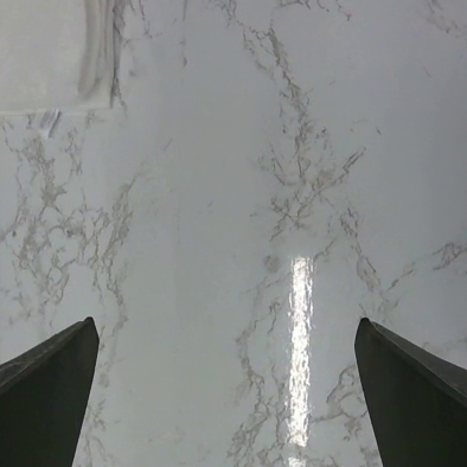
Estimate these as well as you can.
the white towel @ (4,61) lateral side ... left
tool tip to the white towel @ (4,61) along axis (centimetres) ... 38
